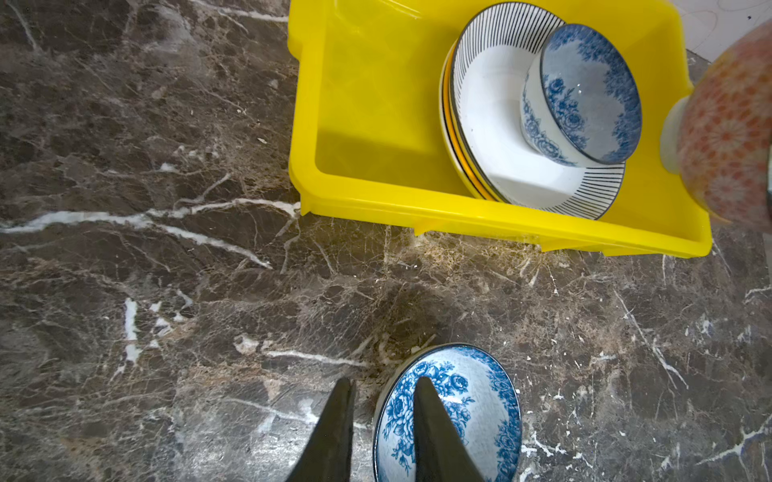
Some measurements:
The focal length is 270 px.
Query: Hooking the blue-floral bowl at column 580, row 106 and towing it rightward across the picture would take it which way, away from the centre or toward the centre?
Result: away from the centre
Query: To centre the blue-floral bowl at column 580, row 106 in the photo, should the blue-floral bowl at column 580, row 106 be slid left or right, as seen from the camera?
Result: left
